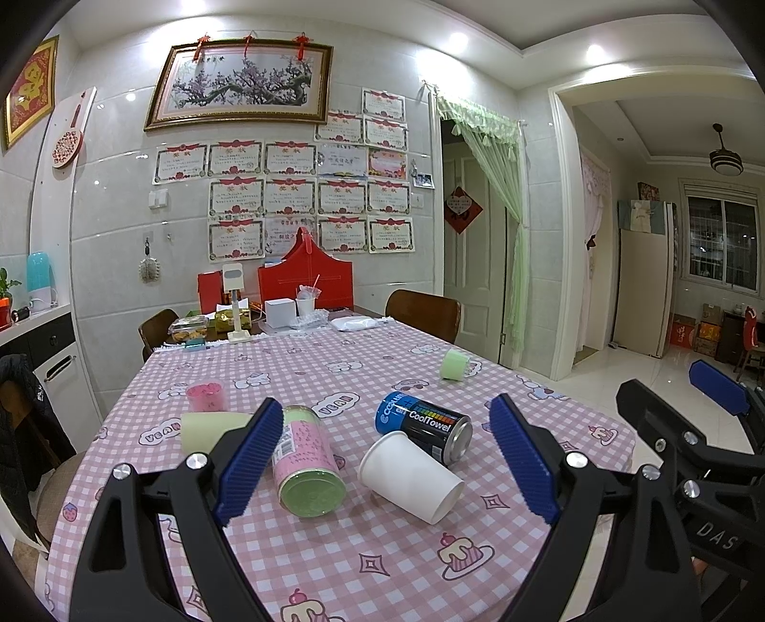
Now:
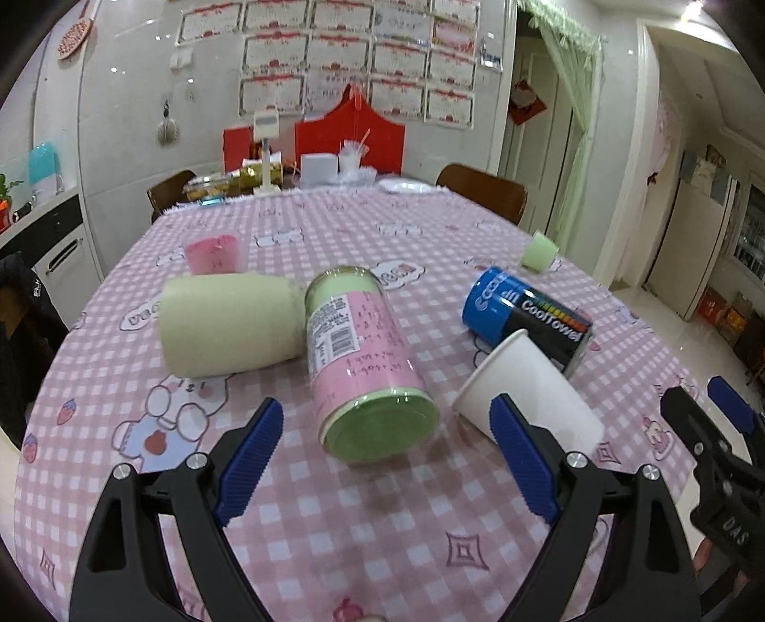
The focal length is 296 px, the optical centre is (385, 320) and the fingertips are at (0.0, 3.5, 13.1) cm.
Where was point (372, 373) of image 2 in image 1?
[300, 462]
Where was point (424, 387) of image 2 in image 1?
[343, 473]
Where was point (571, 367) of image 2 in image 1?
[448, 449]
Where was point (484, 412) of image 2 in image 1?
[376, 485]
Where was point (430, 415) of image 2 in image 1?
[339, 484]
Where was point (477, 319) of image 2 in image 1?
[384, 429]
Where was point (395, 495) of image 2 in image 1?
[328, 534]
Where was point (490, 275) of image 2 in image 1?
[390, 398]
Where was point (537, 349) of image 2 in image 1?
[406, 442]
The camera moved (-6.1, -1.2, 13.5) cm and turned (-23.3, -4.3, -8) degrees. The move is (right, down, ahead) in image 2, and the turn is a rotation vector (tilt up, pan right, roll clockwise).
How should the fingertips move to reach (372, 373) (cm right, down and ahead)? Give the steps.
Match in image 1: (300, 462)
Lens distortion: too large to triangulate
Estimated depth: about 14.0 cm
Right of the camera = (x - centre x) * depth / focal length = (372 - 385) * 14.0 / 296 = -0.6 cm
Down from the camera = (y - centre y) * depth / focal length = (373 - 320) * 14.0 / 296 = 2.5 cm
Offset = (right, down, depth) - fingertips = (-0.6, 2.5, 14.0) - (0.0, 3.5, 13.1) = (-0.6, -1.0, 0.9) cm
If I closed now, would that point be between the fingertips? maybe
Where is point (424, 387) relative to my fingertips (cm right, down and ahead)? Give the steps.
Match in image 1: (343, 473)
Lens distortion: too large to triangulate
Estimated depth: about 14.5 cm
Right of the camera = (x - centre x) * depth / focal length = (424 - 385) * 14.5 / 296 = 1.9 cm
Down from the camera = (y - centre y) * depth / focal length = (387 - 320) * 14.5 / 296 = 3.3 cm
Offset = (right, down, depth) - fingertips = (1.9, 3.3, 14.5) - (0.0, 3.5, 13.1) = (1.9, -0.2, 1.4) cm
If I closed now, would that point be between the fingertips? maybe
